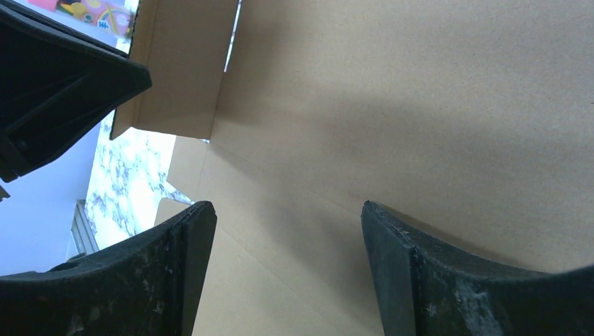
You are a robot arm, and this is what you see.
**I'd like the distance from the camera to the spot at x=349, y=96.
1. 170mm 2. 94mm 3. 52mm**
1

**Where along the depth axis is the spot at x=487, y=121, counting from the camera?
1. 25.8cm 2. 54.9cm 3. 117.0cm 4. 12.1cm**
4

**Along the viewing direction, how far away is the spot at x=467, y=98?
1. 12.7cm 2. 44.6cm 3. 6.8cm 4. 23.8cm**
1

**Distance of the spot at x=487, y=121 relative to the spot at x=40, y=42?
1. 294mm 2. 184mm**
2

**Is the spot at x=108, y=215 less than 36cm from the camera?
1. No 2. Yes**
1

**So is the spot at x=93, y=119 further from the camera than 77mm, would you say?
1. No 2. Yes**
2

